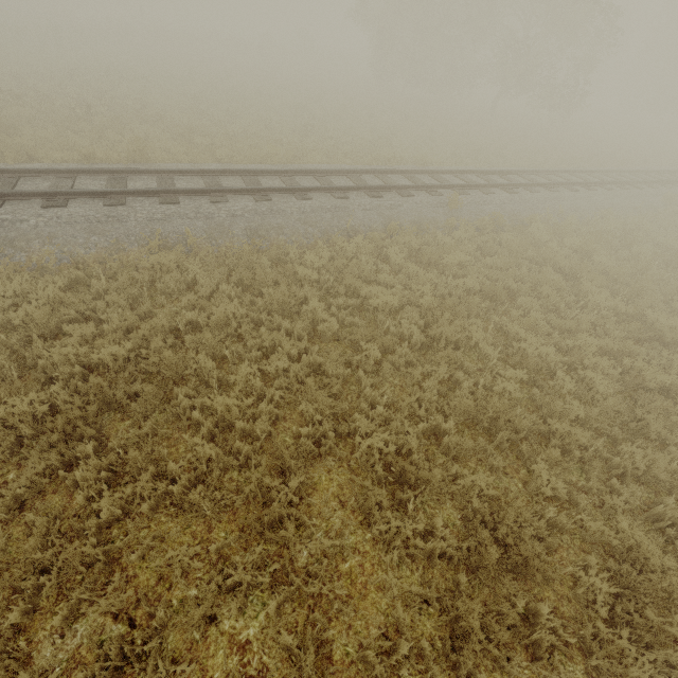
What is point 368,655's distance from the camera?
3244 millimetres

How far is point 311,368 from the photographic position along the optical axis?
5852 mm

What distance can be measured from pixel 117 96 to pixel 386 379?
2026 centimetres

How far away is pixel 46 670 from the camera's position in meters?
3.10

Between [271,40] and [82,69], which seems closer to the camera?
[82,69]

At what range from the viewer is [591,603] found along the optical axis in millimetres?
3895

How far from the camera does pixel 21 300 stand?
20.4 ft

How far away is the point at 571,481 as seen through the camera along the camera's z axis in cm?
518

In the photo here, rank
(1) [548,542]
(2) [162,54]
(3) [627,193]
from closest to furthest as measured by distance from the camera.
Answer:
(1) [548,542]
(3) [627,193]
(2) [162,54]

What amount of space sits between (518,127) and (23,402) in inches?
1306

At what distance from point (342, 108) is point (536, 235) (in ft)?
59.7

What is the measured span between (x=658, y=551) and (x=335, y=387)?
430 cm

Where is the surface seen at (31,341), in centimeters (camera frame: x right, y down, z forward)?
(-529, 5, 583)

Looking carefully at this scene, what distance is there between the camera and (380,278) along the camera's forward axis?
8.21m

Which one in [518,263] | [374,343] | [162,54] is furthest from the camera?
[162,54]

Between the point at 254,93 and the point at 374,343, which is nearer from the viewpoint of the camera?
the point at 374,343

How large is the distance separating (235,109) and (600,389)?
2184 centimetres

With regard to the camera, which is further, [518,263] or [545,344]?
[518,263]

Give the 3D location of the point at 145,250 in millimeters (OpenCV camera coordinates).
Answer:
(-4317, -1975, 7570)

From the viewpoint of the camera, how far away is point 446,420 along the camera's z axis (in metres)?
5.45

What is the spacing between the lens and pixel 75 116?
1462 cm
